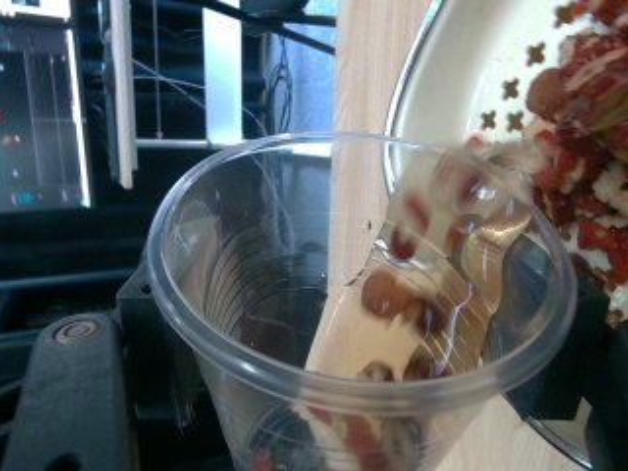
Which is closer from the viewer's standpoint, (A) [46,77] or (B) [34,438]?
(B) [34,438]

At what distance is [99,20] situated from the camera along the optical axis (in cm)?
149.3

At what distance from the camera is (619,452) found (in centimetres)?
6.7

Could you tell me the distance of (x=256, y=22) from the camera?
0.930 meters

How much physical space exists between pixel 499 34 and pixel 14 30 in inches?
69.77

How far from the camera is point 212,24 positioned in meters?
1.676

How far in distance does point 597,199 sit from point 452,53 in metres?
0.068

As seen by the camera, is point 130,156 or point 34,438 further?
point 130,156

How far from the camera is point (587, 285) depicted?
8.0cm

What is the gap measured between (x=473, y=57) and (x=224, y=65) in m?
1.753

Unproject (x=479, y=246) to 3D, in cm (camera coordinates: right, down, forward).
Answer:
(3.8, 0.2, 9.8)

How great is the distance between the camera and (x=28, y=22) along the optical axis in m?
1.409

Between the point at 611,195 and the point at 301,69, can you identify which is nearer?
the point at 611,195

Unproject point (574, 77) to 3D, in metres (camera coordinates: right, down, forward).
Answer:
(0.064, -0.039, 0.106)

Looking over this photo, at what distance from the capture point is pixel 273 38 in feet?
6.496

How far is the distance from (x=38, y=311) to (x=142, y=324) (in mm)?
1599

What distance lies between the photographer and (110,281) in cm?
131.6

